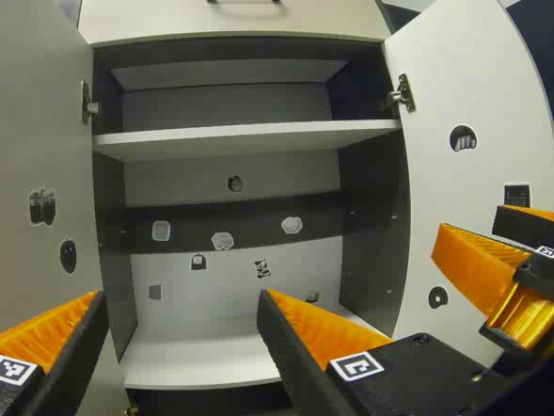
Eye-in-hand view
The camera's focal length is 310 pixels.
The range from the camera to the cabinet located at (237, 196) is 625 mm.
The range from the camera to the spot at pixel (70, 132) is 252 mm.
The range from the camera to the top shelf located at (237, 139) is 406 mm.
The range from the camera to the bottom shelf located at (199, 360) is 490 mm.
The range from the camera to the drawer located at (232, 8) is 330 mm.
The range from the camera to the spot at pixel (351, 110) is 572 mm.
